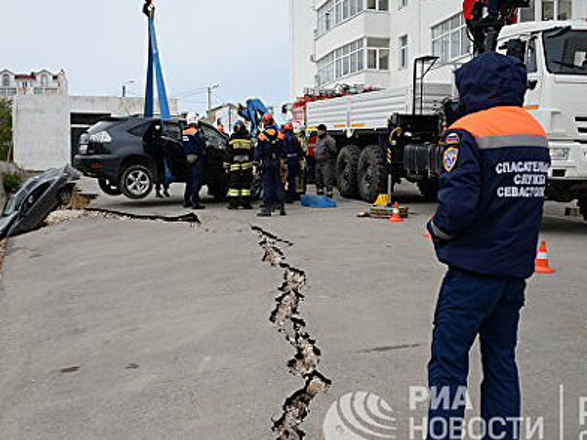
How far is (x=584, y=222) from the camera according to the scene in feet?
38.6

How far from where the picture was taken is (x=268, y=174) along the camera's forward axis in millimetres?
11902

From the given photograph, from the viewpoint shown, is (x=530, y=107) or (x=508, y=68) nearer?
(x=508, y=68)

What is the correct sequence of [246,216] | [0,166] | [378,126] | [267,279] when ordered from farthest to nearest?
1. [0,166]
2. [378,126]
3. [246,216]
4. [267,279]

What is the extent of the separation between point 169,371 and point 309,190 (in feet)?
49.6

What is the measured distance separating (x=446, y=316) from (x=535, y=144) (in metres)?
0.79

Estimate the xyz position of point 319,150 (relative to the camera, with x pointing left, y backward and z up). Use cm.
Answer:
(-62, -1632, 168)

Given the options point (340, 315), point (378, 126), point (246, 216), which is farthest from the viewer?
point (378, 126)

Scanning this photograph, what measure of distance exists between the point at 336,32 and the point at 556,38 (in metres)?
26.2

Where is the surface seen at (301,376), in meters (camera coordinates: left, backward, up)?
(-0.05, -4.25, -1.00)

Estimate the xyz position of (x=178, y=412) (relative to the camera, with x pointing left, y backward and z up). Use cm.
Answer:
(66, -379, -111)

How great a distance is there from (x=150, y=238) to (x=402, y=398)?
633 cm

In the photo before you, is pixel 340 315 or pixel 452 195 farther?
pixel 340 315

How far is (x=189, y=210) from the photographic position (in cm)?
1244

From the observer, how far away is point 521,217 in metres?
2.82

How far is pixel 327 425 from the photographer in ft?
11.7

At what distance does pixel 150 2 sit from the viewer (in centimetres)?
1689

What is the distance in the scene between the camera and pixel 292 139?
44.7 feet

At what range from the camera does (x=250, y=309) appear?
18.9 ft

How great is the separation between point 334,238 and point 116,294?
3541mm

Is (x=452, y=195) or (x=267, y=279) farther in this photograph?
(x=267, y=279)

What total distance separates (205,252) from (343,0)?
1137 inches

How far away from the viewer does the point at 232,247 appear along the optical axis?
8561 millimetres
